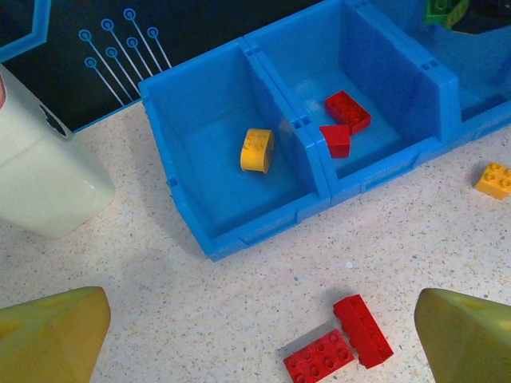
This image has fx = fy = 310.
The depth at the red lego seen at (368,339) is twenty-nine centimetres.
The depth at the yellow brick seen at (493,183) is thirty-five centimetres.
In this camera frame, the fingers aim at the red lego seen at (368,339) once they move down.
To center on the yellow brick seen at (493,183), the arm must translate right.
Lining my fingers up with the red lego seen at (368,339) takes a sideways move of ten centimetres right.
